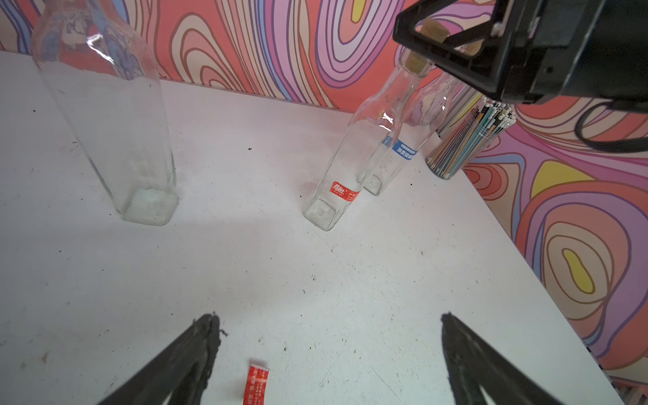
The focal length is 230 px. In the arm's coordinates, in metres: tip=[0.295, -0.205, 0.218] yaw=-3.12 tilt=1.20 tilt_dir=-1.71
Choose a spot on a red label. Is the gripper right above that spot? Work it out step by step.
Red label: at (338, 189)
Spot straight below the gripper: (250, 371)
Error right in the picture ≈ 0.061 m
Error up in the picture ≈ 0.179 m
Picture right, in the arm's axes = (cos(yaw), sin(yaw)) = (cos(-3.12), sin(-3.12)) = (-1.000, -0.022)
Picture up, in the arm's axes = (-sin(yaw), cos(yaw)) = (0.022, -1.000)
Move = error right × picture right + error up × picture up = 0.061 × (-1.000, -0.022) + 0.179 × (0.022, -1.000) = (-0.057, -0.180) m
Target = tip + move = (0.295, -0.205) + (-0.057, -0.180) = (0.238, -0.385) m
Length of the move = √((-0.057)² + (-0.180)²) = 0.189 m
Lined up (within 0.02 m)? 0.189 ≥ 0.02, so no
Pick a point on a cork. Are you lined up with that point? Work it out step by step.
Cork: at (412, 66)
Spot straight below the gripper: (250, 371)
Error right in the picture ≈ 0.062 m
Error up in the picture ≈ 0.190 m
Picture right, in the arm's axes = (cos(yaw), sin(yaw)) = (cos(-3.12), sin(-3.12)) = (-1.000, -0.022)
Picture up, in the arm's axes = (-sin(yaw), cos(yaw)) = (0.022, -1.000)
Move = error right × picture right + error up × picture up = 0.062 × (-1.000, -0.022) + 0.190 × (0.022, -1.000) = (-0.058, -0.191) m
Target = tip + move = (0.295, -0.205) + (-0.058, -0.191) = (0.237, -0.396) m
Length of the move = √((-0.058)² + (-0.191)²) = 0.200 m
Lined up (within 0.02 m)? 0.200 ≥ 0.02, so no
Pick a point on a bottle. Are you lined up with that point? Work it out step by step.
Bottle: at (374, 125)
Spot straight below the gripper: (250, 371)
Error right in the picture ≈ 0.059 m
Error up in the picture ≈ 0.185 m
Picture right, in the arm's axes = (cos(yaw), sin(yaw)) = (cos(-3.12), sin(-3.12)) = (-1.000, -0.022)
Picture up, in the arm's axes = (-sin(yaw), cos(yaw)) = (0.022, -1.000)
Move = error right × picture right + error up × picture up = 0.059 × (-1.000, -0.022) + 0.185 × (0.022, -1.000) = (-0.055, -0.186) m
Target = tip + move = (0.295, -0.205) + (-0.055, -0.186) = (0.240, -0.391) m
Length of the move = √((-0.055)² + (-0.186)²) = 0.194 m
Lined up (within 0.02 m)? 0.194 ≥ 0.02, so no
